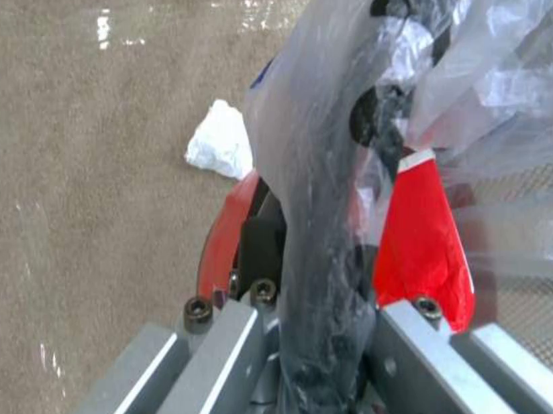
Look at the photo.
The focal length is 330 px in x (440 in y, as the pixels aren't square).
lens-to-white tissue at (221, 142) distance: 0.462 m
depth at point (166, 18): 0.478 m
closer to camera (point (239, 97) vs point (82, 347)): point (82, 347)
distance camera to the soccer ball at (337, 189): no soccer ball in view
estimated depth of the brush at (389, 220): not visible
